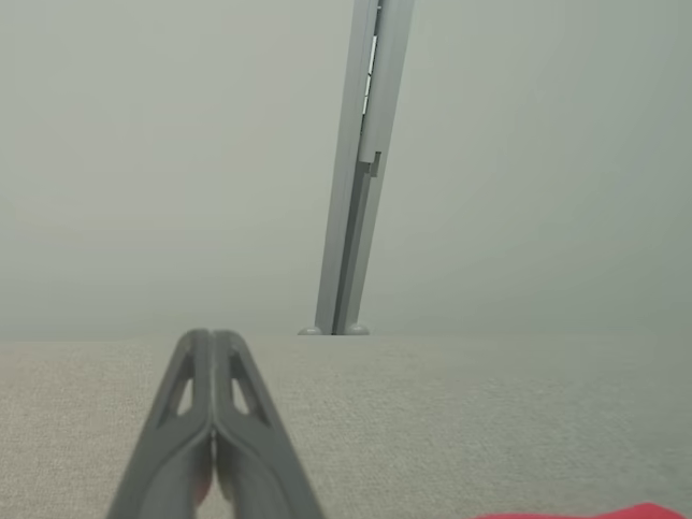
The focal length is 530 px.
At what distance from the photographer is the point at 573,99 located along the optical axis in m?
0.816

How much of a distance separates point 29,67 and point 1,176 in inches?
5.53

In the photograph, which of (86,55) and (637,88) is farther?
(637,88)

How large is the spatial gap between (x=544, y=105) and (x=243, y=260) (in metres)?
0.459

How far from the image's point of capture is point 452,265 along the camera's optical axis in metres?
0.854

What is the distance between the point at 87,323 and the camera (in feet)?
2.296

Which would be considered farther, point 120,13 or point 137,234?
point 137,234

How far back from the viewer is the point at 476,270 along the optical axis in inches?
34.14

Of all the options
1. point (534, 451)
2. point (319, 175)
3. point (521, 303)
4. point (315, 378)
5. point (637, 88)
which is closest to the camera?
point (534, 451)

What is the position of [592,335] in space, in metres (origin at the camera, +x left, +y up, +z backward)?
(-0.243, -0.079, -0.592)

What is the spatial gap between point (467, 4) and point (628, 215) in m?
0.408

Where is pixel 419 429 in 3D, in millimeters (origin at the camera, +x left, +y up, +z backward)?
(-48, -113, -361)

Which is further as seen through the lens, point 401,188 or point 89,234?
point 401,188

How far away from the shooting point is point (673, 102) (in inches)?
33.91

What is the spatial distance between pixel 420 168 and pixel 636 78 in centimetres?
31.3

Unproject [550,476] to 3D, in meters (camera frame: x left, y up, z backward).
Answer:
(-0.120, -0.130, -0.336)

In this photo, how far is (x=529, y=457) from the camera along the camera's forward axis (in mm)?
350

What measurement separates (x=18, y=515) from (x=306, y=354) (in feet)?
0.851

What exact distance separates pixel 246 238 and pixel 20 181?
0.309 metres

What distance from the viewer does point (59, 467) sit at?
0.264m

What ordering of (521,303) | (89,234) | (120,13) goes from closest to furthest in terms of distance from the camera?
(120,13)
(89,234)
(521,303)

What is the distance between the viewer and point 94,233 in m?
0.666

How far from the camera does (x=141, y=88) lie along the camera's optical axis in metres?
0.635
